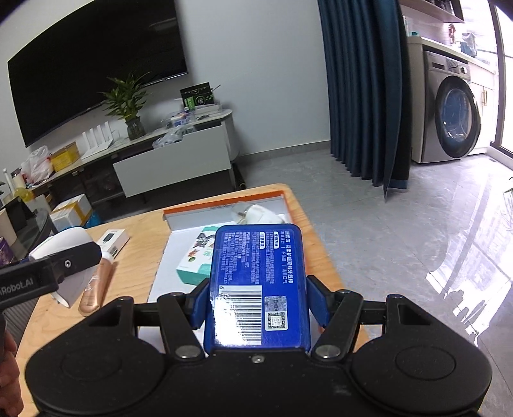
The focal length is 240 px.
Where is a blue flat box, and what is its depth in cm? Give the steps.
Pixel: (260, 282)
Endpoints: (209, 290), (305, 286)
Span in the image = sqrt((305 - 209)**2 + (290 - 286)**2) = 96 px
Physical span ~ 4.9 cm
Distance from the camera = focal length * physical span / span in the image = 240 * 4.9 / 96 = 12.2 cm
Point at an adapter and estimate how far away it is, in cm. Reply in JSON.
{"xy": [63, 241], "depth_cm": 13.6}
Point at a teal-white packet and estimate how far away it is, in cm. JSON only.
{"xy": [197, 260], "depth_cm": 32.2}
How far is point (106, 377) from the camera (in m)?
0.039
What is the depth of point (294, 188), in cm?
131.9
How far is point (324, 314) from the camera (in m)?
0.098
